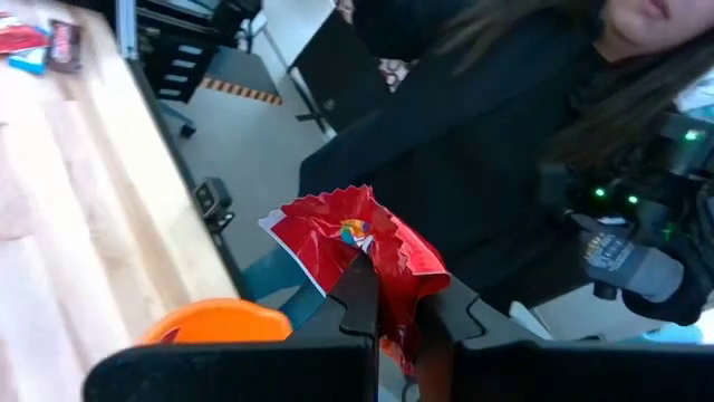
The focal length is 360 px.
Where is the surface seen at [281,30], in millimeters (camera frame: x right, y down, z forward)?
(-631, -1394, 2887)

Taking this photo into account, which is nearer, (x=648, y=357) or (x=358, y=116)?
(x=648, y=357)

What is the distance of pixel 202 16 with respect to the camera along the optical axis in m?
0.793

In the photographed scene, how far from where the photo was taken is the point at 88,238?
1.369 feet

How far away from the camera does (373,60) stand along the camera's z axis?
7.859 ft

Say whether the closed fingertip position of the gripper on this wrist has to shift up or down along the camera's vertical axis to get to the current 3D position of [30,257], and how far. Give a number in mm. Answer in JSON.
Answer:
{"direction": "down", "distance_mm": 36}

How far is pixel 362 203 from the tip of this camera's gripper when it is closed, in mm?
22

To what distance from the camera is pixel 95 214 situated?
0.436 metres

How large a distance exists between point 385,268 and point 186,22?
0.867 meters

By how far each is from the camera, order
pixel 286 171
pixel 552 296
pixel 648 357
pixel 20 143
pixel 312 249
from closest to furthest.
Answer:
pixel 648 357 → pixel 312 249 → pixel 20 143 → pixel 552 296 → pixel 286 171

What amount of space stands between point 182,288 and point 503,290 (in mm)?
1363

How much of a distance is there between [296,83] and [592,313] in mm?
3143

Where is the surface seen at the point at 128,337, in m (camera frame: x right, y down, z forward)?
(-0.251, 0.144, 0.388)

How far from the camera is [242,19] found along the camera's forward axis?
2.646ft

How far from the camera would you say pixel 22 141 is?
430mm

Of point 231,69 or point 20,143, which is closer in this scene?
point 20,143

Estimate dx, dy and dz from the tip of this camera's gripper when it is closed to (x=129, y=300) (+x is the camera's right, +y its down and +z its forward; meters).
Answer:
(-0.273, 0.091, 0.299)

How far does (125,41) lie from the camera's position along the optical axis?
61.5cm

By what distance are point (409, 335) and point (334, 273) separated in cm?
3.2

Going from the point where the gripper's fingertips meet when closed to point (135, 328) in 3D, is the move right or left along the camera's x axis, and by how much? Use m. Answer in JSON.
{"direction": "left", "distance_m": 0.259}

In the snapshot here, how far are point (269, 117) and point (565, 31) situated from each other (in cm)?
203.7

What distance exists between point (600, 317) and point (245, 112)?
3.276 metres

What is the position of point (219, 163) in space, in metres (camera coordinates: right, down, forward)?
(-0.701, -0.203, 1.793)

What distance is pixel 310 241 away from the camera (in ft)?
0.368

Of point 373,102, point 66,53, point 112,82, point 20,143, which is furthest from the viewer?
point 373,102

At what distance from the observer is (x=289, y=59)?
2883 millimetres

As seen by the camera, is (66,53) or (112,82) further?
(112,82)
